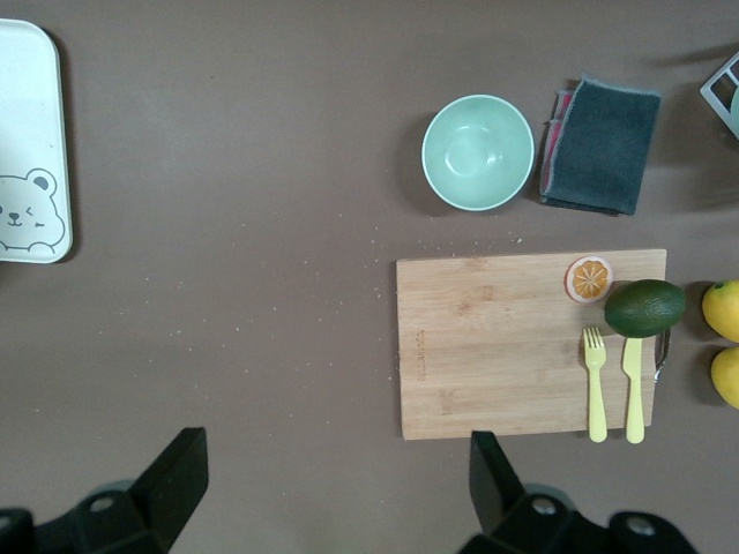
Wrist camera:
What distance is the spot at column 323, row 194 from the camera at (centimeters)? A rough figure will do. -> approximately 53cm
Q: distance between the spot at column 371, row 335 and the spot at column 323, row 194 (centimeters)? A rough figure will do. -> approximately 18cm
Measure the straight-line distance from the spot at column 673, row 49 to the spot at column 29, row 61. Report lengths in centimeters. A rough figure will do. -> approximately 73cm
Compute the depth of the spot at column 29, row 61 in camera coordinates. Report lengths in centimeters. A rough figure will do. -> approximately 50cm
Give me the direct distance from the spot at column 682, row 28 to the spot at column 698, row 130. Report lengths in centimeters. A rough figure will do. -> approximately 12cm
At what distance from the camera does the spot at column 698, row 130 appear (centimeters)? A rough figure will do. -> approximately 52cm
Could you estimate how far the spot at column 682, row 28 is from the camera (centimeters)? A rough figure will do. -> approximately 50cm
